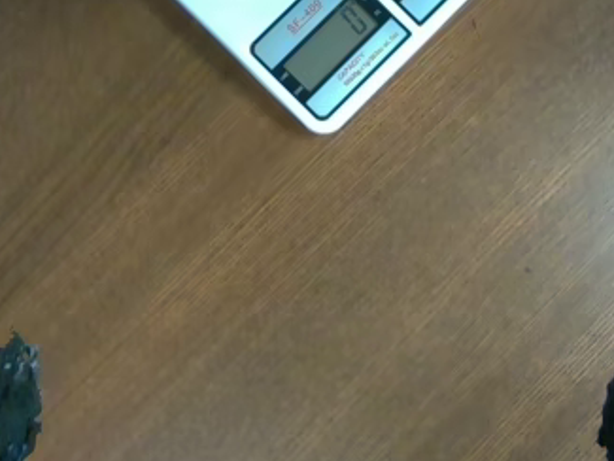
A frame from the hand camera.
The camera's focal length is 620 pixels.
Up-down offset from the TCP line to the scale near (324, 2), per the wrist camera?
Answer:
The scale is 0.9 cm up.
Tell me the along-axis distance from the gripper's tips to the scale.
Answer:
26.1 cm.
